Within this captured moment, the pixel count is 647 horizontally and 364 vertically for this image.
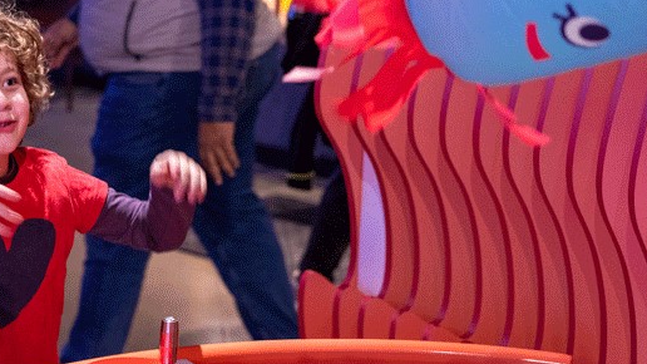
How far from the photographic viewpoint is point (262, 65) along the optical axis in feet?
8.00

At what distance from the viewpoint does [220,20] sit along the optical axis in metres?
2.19

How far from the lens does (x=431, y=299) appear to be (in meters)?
1.54

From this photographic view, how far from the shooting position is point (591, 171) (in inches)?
53.6

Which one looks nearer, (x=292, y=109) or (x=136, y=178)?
(x=136, y=178)

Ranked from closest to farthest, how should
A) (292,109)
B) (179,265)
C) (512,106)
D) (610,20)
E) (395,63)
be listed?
1. (610,20)
2. (395,63)
3. (512,106)
4. (179,265)
5. (292,109)

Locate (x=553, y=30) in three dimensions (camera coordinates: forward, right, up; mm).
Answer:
(953, 178, 117)

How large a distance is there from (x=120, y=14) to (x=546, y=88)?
3.61 feet

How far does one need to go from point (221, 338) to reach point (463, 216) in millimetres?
1593

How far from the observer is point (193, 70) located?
2302mm

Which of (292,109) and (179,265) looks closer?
(179,265)

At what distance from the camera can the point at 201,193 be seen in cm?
143

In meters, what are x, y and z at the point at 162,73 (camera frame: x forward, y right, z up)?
(2.28, -0.30, 0.20)

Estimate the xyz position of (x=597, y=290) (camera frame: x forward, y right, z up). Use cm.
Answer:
(139, 31, -12)

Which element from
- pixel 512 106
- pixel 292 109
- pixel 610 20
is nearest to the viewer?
pixel 610 20

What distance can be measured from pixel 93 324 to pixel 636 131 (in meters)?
1.39

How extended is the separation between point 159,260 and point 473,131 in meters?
2.31

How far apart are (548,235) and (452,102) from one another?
0.19 meters

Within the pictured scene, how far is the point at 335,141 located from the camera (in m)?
1.57

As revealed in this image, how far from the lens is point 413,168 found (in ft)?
4.99

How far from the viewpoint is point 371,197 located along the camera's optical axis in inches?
61.9

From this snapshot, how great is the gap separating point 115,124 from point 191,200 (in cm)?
89

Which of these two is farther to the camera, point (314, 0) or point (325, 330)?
point (325, 330)
